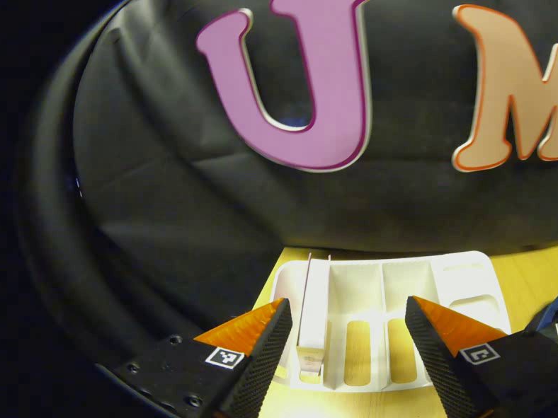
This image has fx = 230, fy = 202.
Estimate depth: the spot at pixel (226, 326).
A. 0.058 metres
B. 0.110 metres
Answer:
B
From the camera, how far is the spot at pixel (219, 334)?
A. 0.164 metres
B. 0.101 metres
C. 0.266 metres
D. 0.433 metres
Answer:
B
How far into the scene is the spot at pixel (280, 326), counting from the camera?
A. 0.263 metres
B. 0.122 metres
Answer:
B
What is the direct line distance between the spot at pixel (435, 262) and the spot at pixel (479, 260)?
A. 0.083 metres
B. 0.146 metres
C. 0.047 metres
Answer:
A
Depth to the spot at pixel (346, 348), please.
A. 0.365 metres
B. 0.228 metres
Answer:
A
What distance separates the spot at pixel (479, 260) from the camera?
A. 0.543 metres
B. 0.262 metres
Answer:
B
Is the spot at pixel (435, 262) at a shallower depth than the spot at pixel (392, 293)?
A. Yes
B. No
Answer:
A
